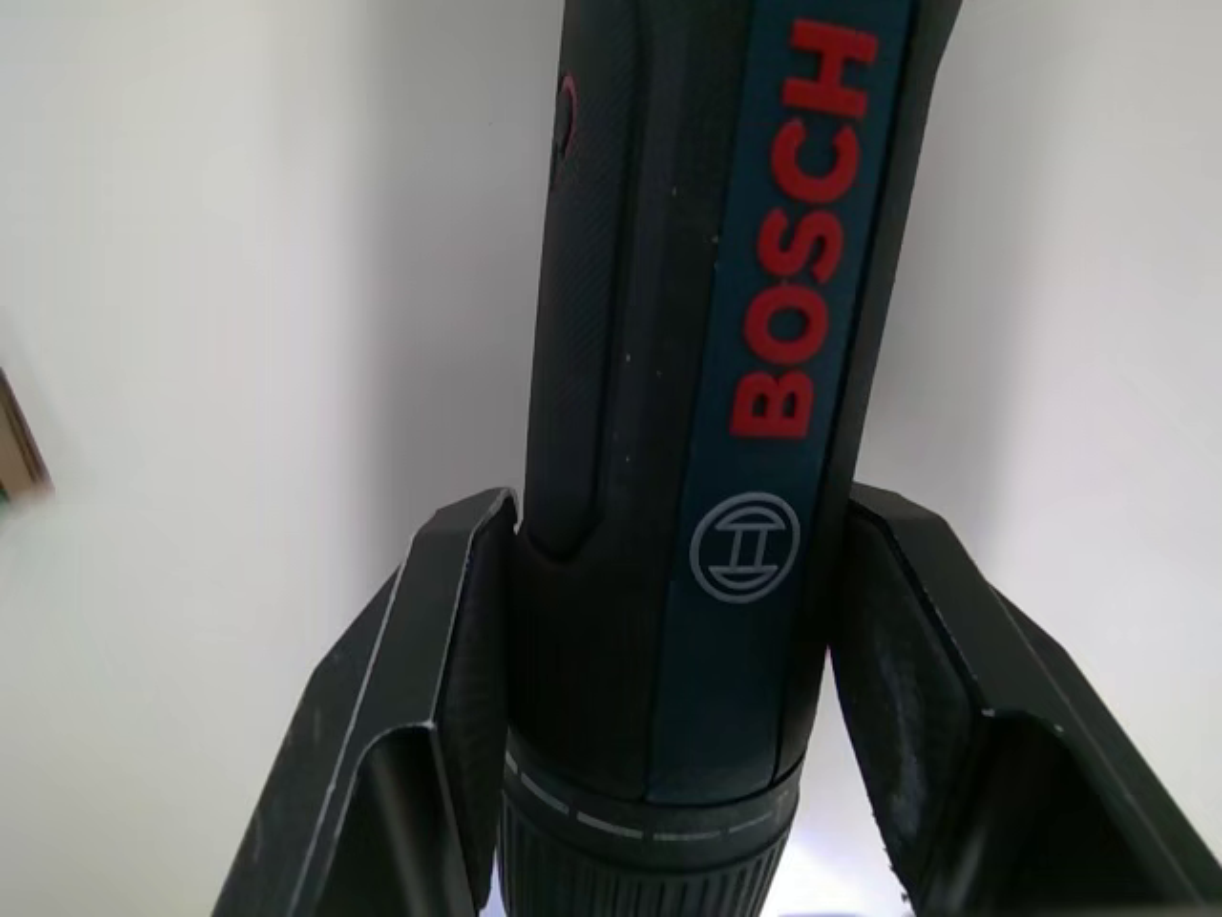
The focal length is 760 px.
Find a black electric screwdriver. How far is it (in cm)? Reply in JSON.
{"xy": [736, 148], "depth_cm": 6.1}
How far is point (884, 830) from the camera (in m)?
0.076
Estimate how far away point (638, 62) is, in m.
0.063
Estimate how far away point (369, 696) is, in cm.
6.1
